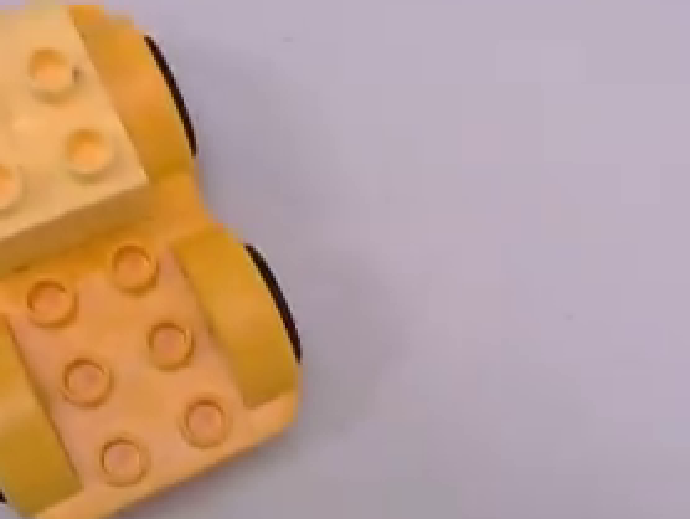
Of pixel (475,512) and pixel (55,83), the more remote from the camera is pixel (475,512).
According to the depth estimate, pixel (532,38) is 23.8 cm from the camera.
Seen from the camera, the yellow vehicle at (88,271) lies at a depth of 18.5 cm.
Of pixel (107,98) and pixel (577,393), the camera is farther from pixel (577,393).
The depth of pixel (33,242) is 17.3 cm.
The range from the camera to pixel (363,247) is 21.6 cm.
